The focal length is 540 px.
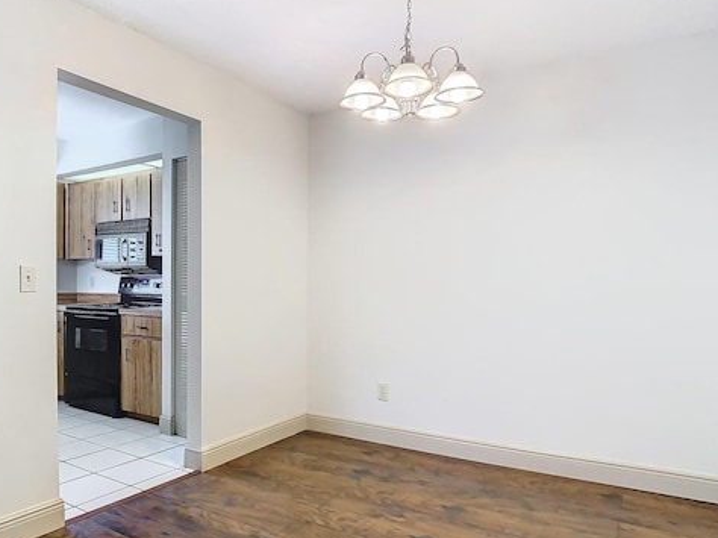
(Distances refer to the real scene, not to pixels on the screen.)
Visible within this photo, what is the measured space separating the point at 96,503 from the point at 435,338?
89.1 inches

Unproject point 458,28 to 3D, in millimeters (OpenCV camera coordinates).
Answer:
(509, -1252, 2909)

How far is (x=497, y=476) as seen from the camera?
3.29 meters

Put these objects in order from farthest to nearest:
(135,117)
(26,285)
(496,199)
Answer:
(135,117)
(496,199)
(26,285)

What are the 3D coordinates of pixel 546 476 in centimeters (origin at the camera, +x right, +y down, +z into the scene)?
(110, 124, 331)

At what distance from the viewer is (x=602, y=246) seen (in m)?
3.24

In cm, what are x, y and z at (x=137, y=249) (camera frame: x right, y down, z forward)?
(-204, -18, 486)

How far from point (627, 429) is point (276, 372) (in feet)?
7.32

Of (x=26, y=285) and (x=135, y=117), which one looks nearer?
(x=26, y=285)

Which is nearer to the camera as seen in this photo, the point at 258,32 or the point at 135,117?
the point at 258,32

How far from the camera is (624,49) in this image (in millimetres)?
3213

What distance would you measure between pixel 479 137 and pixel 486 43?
0.64m

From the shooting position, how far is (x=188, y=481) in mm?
3055

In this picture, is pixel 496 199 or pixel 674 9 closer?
pixel 674 9

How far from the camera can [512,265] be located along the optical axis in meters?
3.48

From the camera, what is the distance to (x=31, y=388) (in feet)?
7.60

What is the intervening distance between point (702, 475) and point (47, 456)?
3.28 meters

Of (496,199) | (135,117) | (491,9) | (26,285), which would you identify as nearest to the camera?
(26,285)

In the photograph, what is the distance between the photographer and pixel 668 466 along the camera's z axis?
121 inches

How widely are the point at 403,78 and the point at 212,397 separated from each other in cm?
219

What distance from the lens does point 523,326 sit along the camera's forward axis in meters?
3.45

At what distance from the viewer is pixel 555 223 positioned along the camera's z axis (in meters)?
3.37

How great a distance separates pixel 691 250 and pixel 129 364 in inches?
158
